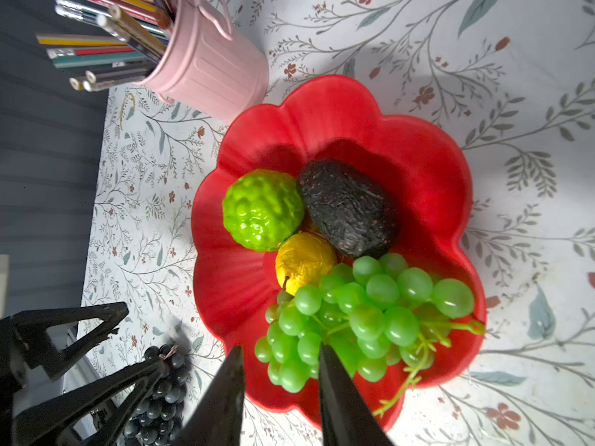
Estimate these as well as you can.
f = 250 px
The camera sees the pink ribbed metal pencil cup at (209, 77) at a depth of 225 millimetres.
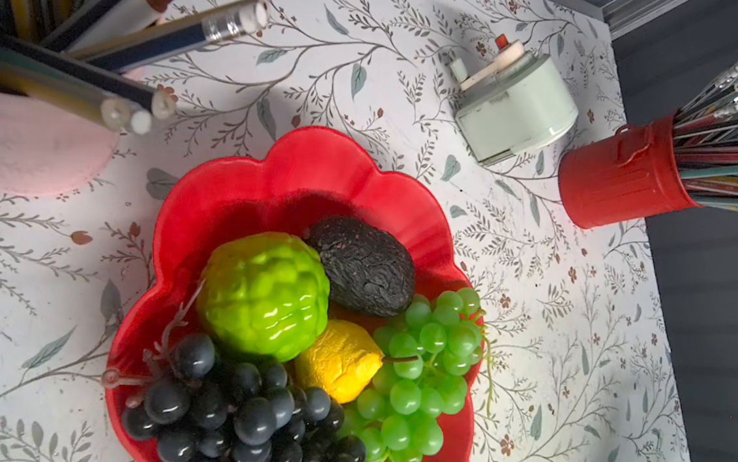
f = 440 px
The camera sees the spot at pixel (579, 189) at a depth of 516 millimetres.
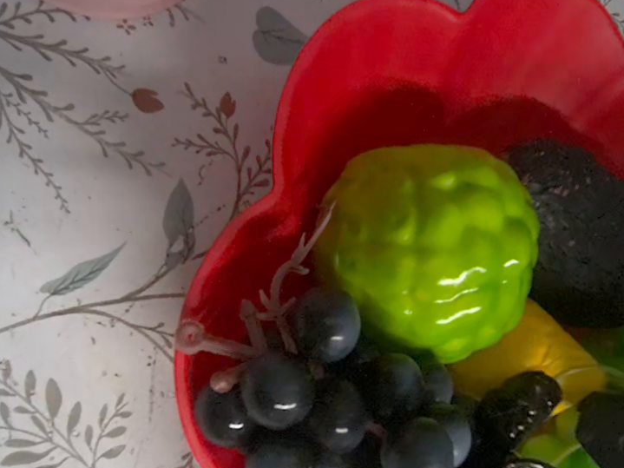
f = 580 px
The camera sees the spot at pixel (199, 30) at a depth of 216 millimetres.
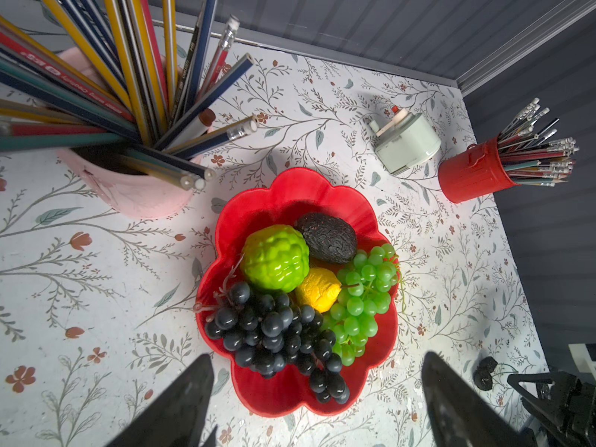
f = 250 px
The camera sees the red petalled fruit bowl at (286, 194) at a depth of 313 millimetres.
